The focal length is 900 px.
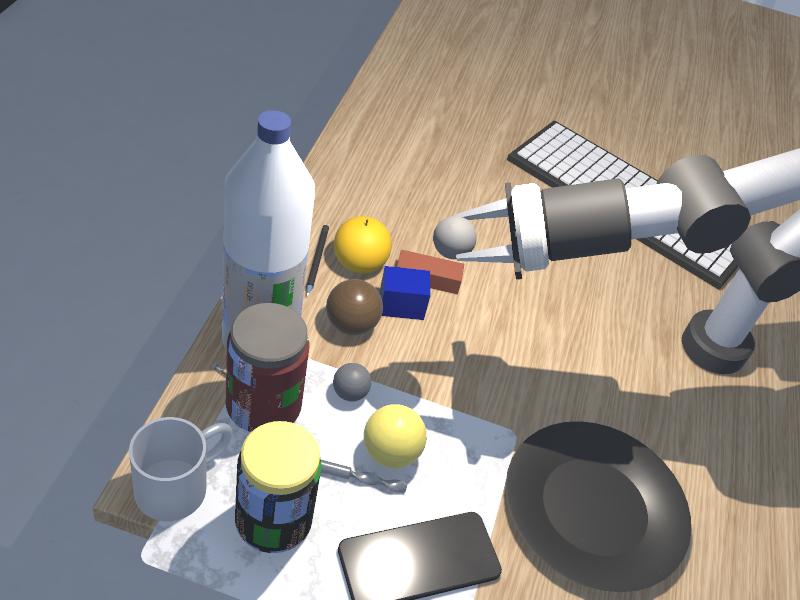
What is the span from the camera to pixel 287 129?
822mm

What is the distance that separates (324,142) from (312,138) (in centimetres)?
134.6

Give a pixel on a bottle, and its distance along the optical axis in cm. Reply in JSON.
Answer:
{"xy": [266, 223], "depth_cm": 86.0}

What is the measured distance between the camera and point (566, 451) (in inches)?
39.38

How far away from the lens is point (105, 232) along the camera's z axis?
2250 mm

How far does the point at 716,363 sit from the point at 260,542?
59.9 centimetres

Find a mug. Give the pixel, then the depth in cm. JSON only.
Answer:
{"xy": [171, 458], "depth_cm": 92.0}

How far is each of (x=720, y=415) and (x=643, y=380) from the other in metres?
0.098

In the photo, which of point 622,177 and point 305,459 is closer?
point 305,459

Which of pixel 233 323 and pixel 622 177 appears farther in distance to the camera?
pixel 622 177

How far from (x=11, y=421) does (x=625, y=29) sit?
1.441 metres

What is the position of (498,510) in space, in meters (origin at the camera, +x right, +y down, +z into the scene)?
(0.103, 0.221, 0.946)

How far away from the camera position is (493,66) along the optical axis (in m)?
1.515

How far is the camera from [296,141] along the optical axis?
2606mm

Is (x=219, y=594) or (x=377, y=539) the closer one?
(x=377, y=539)

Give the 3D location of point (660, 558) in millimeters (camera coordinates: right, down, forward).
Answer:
(267, 265, 924)

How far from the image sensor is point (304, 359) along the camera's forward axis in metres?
0.902

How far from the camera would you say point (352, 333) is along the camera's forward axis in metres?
1.047

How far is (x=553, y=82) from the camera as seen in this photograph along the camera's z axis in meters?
1.511
